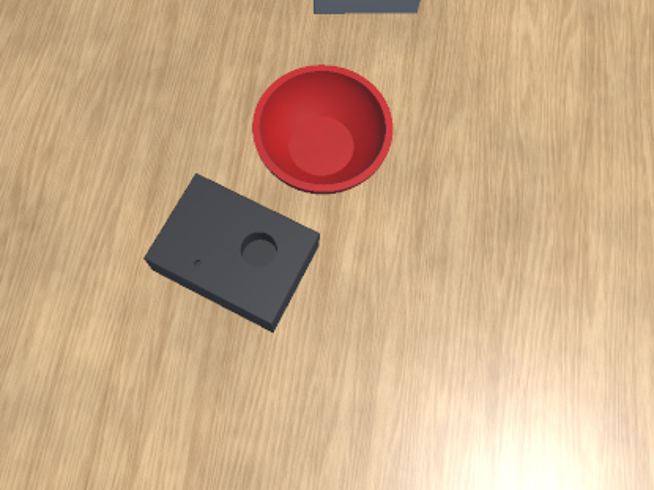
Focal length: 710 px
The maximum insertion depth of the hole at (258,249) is 1.6 cm.
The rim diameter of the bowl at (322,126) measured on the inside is 8.1 cm.
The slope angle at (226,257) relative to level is 0 deg.
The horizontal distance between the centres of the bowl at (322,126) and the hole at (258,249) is 9.0 cm.
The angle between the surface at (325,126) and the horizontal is 0 deg.
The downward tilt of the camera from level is 73 deg.
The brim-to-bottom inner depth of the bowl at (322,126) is 2.9 cm.
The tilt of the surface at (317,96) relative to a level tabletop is 50 deg.
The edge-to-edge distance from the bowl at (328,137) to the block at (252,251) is 1.9 cm.
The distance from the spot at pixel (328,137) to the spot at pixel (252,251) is 9.7 cm.
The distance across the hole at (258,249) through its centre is 2.2 cm.
